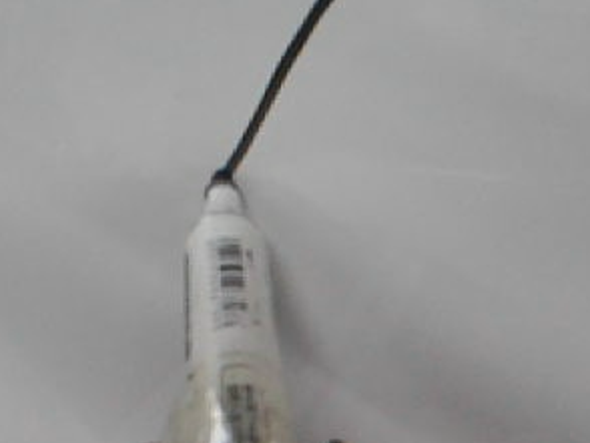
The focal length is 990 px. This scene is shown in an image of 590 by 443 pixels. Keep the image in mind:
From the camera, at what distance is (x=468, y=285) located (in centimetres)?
18.4

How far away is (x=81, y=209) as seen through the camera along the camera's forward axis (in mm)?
225

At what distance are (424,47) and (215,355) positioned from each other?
0.070 meters

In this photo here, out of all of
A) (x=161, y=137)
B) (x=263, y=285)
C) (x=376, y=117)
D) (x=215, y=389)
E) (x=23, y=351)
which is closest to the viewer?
(x=215, y=389)

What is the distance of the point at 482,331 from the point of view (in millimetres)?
186

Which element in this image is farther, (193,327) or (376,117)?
(376,117)

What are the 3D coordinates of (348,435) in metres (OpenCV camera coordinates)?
(0.011, 0.045, 0.207)

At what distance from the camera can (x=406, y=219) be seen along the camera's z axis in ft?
0.612

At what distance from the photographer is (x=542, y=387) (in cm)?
18.3

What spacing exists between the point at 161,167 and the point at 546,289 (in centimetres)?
8.3

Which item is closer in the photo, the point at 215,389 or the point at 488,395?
the point at 215,389

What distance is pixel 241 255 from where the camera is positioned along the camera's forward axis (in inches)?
6.43

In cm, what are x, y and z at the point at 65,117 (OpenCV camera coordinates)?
(-5.1, -2.3, 21.9)

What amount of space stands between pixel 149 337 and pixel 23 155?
5.2 centimetres

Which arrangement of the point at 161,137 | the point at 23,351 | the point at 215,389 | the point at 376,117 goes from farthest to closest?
the point at 23,351
the point at 161,137
the point at 376,117
the point at 215,389

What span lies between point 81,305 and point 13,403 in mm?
44

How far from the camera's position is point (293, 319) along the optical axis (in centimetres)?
20.5

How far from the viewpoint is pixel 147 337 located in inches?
8.95

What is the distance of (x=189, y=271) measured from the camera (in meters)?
0.166

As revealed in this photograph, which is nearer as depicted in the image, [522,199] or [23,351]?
[522,199]

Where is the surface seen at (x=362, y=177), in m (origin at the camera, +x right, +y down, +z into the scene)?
(0.013, -0.008, 0.188)

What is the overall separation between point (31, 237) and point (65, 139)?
0.097ft

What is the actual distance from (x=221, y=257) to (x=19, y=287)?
0.328ft
